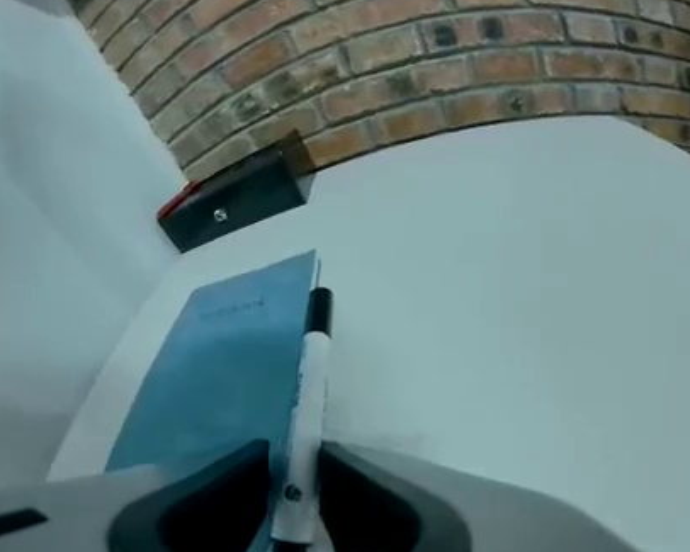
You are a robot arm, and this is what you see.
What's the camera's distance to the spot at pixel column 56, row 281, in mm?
I'd estimate 215mm.
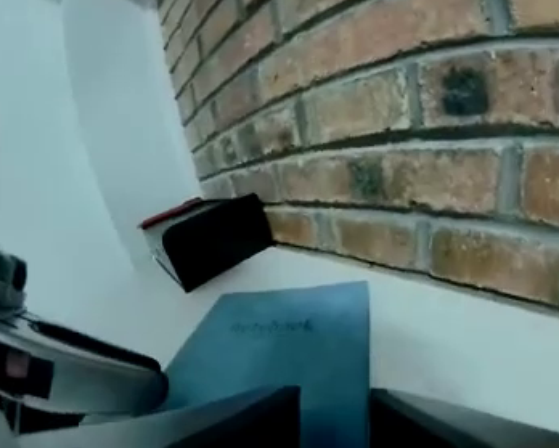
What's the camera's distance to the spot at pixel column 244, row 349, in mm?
I'd estimate 145mm.
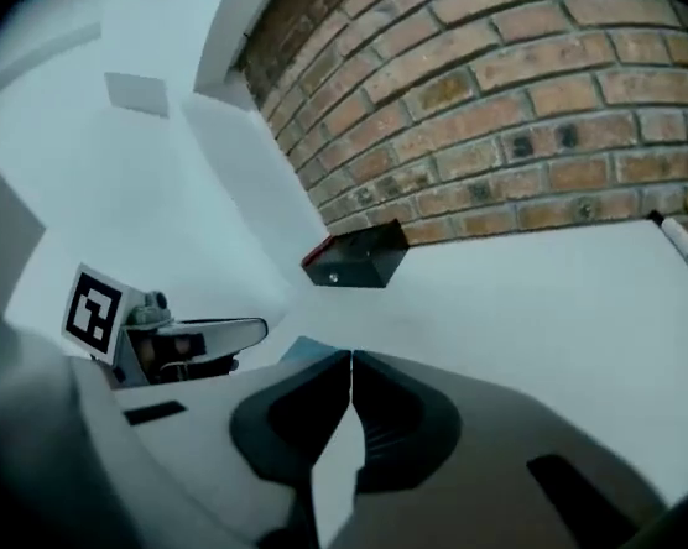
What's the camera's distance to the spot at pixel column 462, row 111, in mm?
I'd estimate 195mm.
